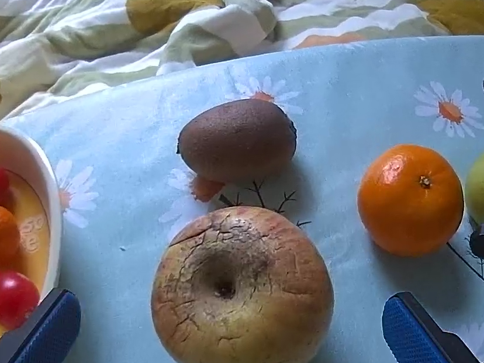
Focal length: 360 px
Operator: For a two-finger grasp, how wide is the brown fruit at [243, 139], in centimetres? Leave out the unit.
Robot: 4.5
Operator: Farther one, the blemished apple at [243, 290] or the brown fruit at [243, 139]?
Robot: brown fruit
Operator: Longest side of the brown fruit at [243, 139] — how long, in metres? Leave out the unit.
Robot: 0.066
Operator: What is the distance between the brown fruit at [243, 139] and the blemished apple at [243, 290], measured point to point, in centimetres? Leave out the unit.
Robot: 9.2
